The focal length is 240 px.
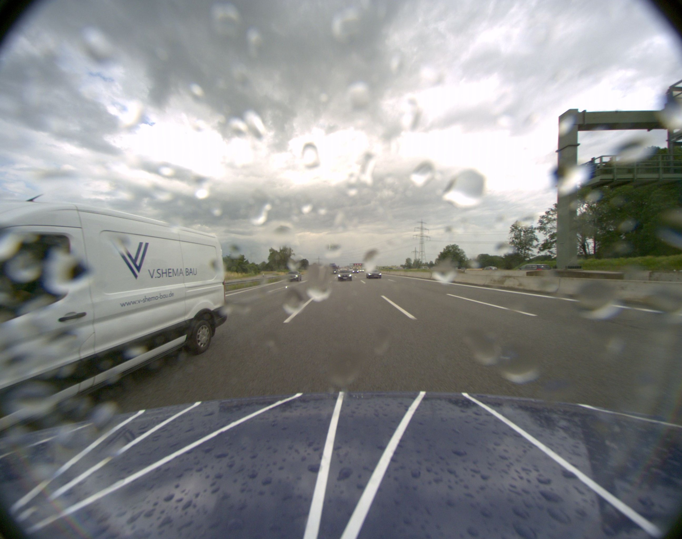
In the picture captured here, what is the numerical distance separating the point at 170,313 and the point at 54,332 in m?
1.50

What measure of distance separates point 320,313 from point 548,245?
98.7 meters

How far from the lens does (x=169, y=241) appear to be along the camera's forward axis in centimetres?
391

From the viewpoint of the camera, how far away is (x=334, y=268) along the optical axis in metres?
74.3

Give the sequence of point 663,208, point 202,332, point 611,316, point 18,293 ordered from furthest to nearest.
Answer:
point 663,208 → point 611,316 → point 202,332 → point 18,293

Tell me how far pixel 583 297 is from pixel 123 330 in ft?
49.4

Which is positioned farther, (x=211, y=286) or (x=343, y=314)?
(x=343, y=314)

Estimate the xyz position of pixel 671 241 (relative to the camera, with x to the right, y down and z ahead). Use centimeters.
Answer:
(7845, -718, 5700)

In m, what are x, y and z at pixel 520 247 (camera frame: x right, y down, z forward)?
(58.19, -8.15, 78.46)

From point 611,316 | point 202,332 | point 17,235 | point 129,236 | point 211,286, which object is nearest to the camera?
point 17,235

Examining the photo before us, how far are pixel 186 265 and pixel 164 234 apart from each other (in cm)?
64

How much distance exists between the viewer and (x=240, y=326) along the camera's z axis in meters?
7.37

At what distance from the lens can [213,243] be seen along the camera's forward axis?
5.30m

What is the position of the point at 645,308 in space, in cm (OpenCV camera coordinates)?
(1034, 123, 818)

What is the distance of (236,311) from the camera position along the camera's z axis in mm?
10240

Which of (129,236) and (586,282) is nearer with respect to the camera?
(129,236)

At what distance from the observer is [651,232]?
5654 cm

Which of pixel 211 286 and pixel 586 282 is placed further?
pixel 586 282

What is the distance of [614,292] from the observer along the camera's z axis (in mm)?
9280

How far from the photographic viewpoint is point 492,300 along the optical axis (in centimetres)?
1080

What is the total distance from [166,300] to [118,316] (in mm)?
825

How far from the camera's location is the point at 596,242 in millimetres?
66384

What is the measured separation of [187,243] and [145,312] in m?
1.50
